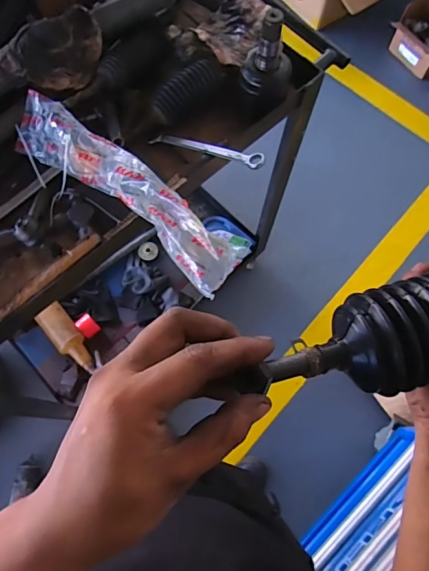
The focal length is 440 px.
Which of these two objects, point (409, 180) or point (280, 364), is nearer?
point (280, 364)

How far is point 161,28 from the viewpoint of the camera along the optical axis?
31.06 inches

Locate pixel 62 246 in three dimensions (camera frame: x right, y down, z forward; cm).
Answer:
(-22.4, -5.7, 64.7)

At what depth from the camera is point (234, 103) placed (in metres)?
0.72

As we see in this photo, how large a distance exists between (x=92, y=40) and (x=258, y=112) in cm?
28.6

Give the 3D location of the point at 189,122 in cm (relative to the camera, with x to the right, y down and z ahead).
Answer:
(-4.1, -26.7, 71.7)

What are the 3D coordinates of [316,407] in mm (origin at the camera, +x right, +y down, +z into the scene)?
(304, 364, 1309)

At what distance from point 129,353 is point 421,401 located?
0.20 meters

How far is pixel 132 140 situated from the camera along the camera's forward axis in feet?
2.34

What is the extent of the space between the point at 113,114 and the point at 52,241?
0.754 ft

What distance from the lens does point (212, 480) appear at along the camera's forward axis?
527mm

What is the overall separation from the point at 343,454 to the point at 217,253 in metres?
0.91

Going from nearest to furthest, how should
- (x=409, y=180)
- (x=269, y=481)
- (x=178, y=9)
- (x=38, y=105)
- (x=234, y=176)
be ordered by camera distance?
(x=38, y=105), (x=178, y=9), (x=269, y=481), (x=234, y=176), (x=409, y=180)

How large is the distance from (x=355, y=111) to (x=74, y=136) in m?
1.29

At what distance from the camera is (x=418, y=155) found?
1616mm

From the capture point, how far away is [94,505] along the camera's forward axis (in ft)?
0.69

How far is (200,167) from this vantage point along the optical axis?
67.9 centimetres

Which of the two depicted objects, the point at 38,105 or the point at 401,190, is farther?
the point at 401,190

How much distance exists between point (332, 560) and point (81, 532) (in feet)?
2.85

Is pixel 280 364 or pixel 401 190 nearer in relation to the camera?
pixel 280 364

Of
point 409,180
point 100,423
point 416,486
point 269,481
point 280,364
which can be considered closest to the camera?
point 100,423

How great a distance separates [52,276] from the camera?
620 mm

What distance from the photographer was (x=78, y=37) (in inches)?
26.86
